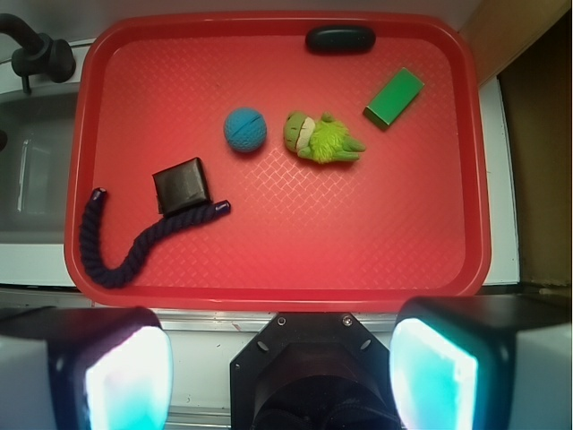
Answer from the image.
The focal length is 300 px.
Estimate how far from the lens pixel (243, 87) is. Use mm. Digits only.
313

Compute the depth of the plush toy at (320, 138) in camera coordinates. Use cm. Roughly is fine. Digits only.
28

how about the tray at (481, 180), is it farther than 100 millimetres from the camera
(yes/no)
yes

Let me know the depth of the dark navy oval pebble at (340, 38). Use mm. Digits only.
299

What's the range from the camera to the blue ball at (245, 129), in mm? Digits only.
279

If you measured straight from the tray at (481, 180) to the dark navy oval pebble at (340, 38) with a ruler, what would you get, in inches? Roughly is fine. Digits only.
8

